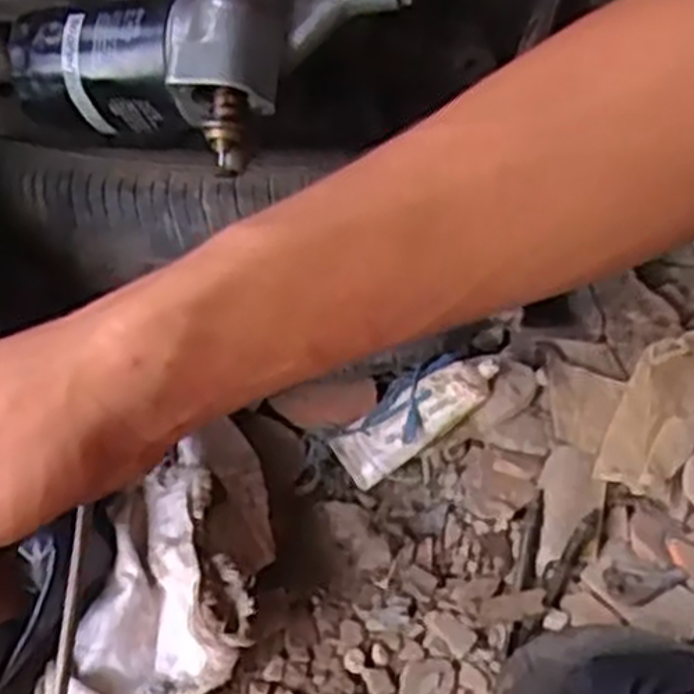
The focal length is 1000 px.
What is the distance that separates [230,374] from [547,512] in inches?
17.72

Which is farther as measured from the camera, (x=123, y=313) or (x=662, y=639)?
(x=662, y=639)

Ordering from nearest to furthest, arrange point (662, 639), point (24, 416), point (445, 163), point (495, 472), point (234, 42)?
1. point (24, 416)
2. point (445, 163)
3. point (234, 42)
4. point (662, 639)
5. point (495, 472)

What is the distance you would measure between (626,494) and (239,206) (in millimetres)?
330

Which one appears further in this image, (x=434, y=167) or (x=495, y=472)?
(x=495, y=472)

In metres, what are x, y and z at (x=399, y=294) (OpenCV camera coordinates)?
(0.015, -0.016, 0.302)

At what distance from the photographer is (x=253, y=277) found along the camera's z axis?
0.287 m

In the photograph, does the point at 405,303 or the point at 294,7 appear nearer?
the point at 405,303

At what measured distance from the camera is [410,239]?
29.2 centimetres

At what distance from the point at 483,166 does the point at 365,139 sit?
0.427 m

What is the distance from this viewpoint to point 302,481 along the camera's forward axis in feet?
2.328

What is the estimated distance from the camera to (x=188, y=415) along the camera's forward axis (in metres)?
0.296

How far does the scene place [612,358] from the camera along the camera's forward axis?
29.10 inches

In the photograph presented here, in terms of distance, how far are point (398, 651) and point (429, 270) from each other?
0.411m

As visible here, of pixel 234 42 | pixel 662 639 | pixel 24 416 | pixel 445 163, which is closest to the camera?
pixel 24 416

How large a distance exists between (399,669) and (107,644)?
0.610 feet

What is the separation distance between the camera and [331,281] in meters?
0.290

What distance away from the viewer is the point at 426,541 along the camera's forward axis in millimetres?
695

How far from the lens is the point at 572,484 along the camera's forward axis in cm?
71.3

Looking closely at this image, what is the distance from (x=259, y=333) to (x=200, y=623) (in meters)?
0.321

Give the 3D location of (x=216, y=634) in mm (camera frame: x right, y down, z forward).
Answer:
(-74, 162, 557)

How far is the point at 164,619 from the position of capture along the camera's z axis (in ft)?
1.998

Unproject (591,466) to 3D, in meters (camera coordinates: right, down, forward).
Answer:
(0.168, 0.083, 0.718)
